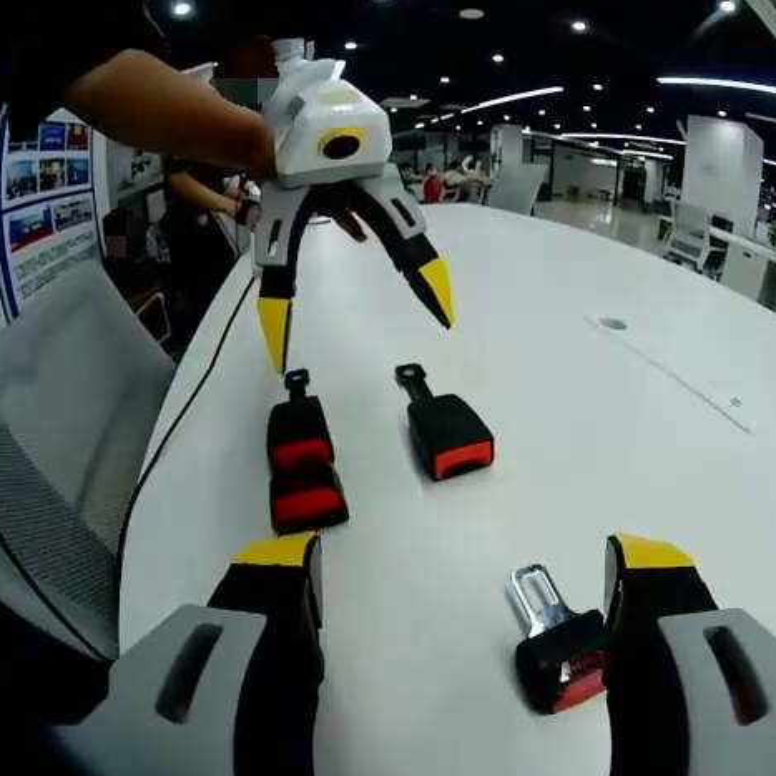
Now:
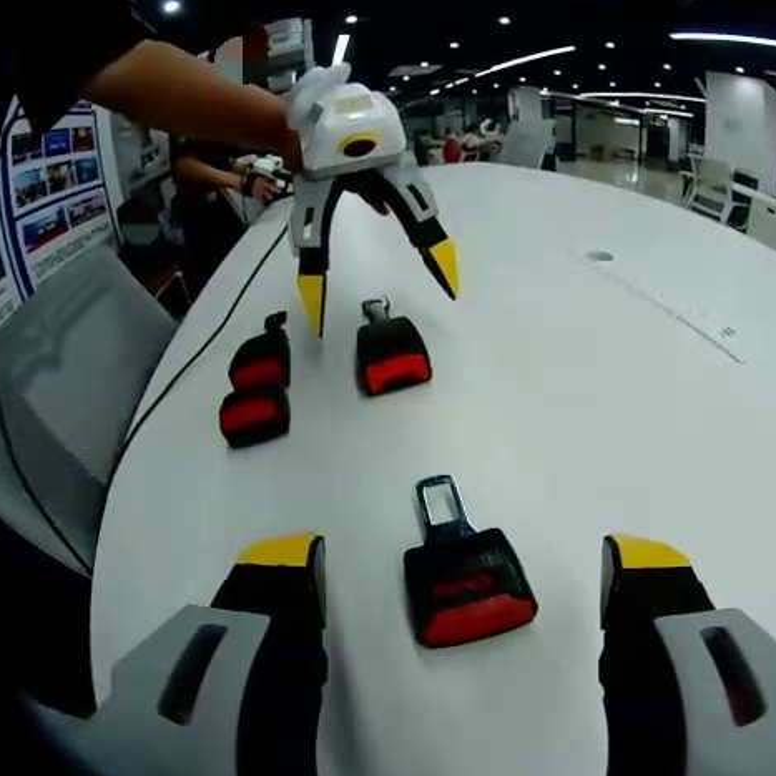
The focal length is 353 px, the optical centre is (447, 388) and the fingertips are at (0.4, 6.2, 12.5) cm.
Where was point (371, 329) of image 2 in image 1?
[421, 407]
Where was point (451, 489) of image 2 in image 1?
[544, 576]
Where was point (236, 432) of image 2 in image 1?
[289, 521]
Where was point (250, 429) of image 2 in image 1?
[305, 519]
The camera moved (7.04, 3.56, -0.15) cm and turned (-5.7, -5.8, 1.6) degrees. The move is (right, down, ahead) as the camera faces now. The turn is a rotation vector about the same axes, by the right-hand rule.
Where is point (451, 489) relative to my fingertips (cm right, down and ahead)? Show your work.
In image 1: (544, 576)
Lens distortion: too large to triangulate
Estimated depth ~ 18.1 cm
Right of the camera = (x - centre x) * depth / focal length = (451 - 447) * 18.1 / 353 = 0.2 cm
Down from the camera = (y - centre y) * depth / focal length = (489 - 388) * 18.1 / 353 = 5.2 cm
Offset = (right, down, depth) - fingertips = (0.2, 5.2, 18.1) - (0.4, 6.2, 12.5) = (-0.2, -1.0, 5.6) cm
Between the fingers? no
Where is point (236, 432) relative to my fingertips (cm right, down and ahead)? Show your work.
In image 1: (289, 521)
Lens distortion: too large to triangulate
Estimated depth ~ 21.4 cm
Right of the camera ~ -14.7 cm
Down from the camera ~ 3.1 cm
Offset = (right, down, depth) - fingertips = (-14.7, 3.1, 21.4) - (0.4, 6.2, 12.5) = (-15.1, -3.1, 8.9) cm
Between the fingers? no
